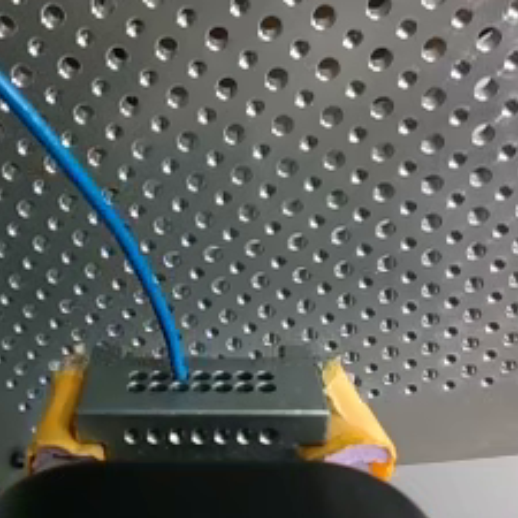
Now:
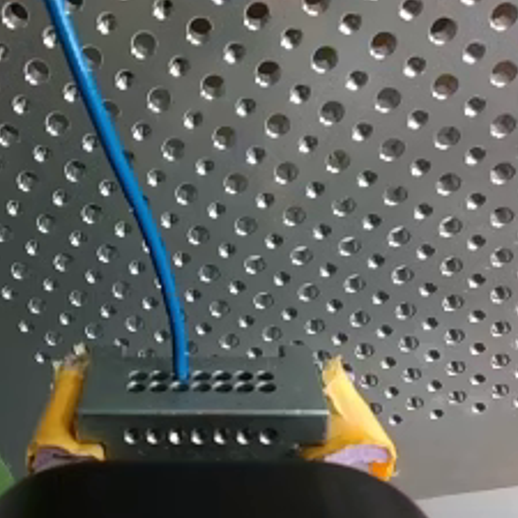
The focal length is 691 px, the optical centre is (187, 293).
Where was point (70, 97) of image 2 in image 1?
[5, 108]
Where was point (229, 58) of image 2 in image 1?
[143, 82]
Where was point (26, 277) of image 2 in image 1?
out of view
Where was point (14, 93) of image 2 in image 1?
out of view
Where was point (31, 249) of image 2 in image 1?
out of view
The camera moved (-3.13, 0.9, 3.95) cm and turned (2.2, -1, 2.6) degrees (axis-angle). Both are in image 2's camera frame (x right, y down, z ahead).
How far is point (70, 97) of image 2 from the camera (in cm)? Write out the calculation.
Same point in image 1: (5, 108)
Lens distortion: small
With the camera's turn undone = (5, 108) rotated by (-2.2, 1, -2.6) degrees = (12, 145)
Shift in x = 12 − 70 = -58 px
Pixels from centre = 12 − 187 = -175 px
Depth = (focal length × move right − pixels from centre × move ahead) ÷ shift = (691 × (-3.13) − (-175) × 3.95) ÷ (-58) = (-2162.83 − (-691.25)) ÷ (-58) = -1471.58 ÷ (-58) = 25.4 cm
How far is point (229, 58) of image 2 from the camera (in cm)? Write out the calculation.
Same point in image 1: (143, 82)
Lens distortion: small
With the camera's turn undone = (143, 82) rotated by (-2.2, 1, -2.6) degrees = (147, 113)
Shift in x = 147 − 229 = -82 px
Pixels from centre = 147 − 187 = -40 px
Depth = (focal length × move right − pixels from centre × move ahead) ÷ shift = (691 × (-3.13) − (-40) × 3.95) ÷ (-82) = (-2162.83 − (-158)) ÷ (-82) = -2004.83 ÷ (-82) = 24.4 cm
